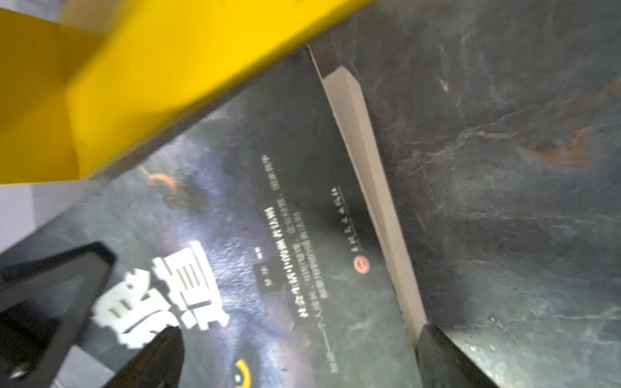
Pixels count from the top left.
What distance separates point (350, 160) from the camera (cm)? 11.0
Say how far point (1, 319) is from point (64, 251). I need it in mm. 45
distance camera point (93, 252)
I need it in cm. 16.4
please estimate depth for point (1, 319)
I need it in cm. 15.8
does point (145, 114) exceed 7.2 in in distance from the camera Yes.
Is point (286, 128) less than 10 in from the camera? Yes.
